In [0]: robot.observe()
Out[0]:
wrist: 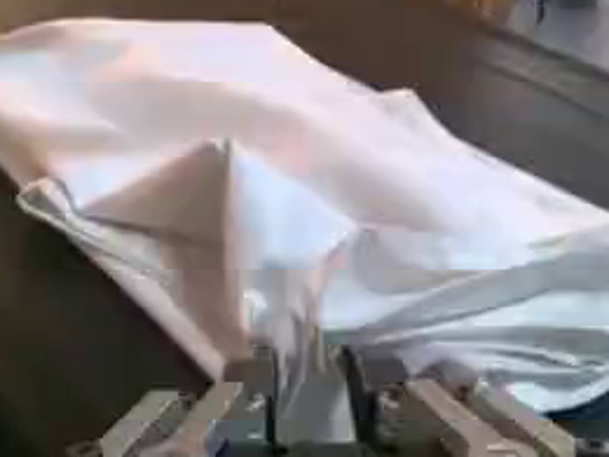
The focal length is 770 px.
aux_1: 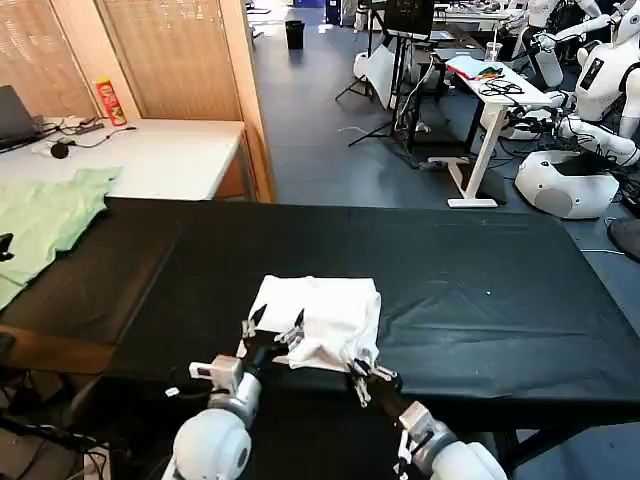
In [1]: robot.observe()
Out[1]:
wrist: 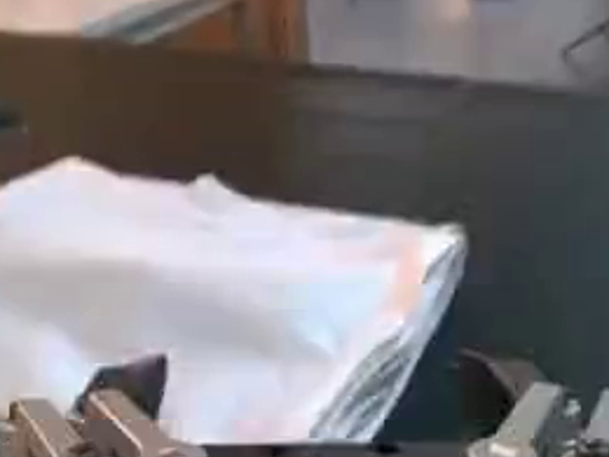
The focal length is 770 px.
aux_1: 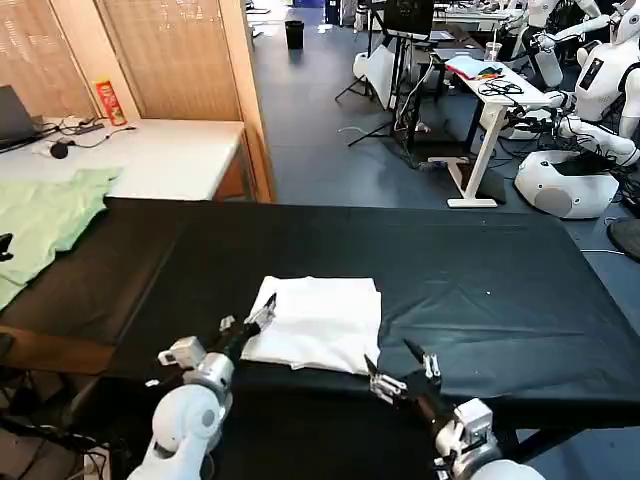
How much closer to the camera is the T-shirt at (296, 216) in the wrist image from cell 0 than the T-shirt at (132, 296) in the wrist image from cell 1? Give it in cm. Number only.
11.4
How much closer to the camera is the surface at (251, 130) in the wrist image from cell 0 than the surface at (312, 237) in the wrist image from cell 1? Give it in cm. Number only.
11.8
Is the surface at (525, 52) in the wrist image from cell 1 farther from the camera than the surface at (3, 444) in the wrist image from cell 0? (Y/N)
Y
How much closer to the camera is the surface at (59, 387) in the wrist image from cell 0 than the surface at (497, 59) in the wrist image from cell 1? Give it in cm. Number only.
315.0
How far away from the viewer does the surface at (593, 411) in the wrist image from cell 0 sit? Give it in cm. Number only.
26.8
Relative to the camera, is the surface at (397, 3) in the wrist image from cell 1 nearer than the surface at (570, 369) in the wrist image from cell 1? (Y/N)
N
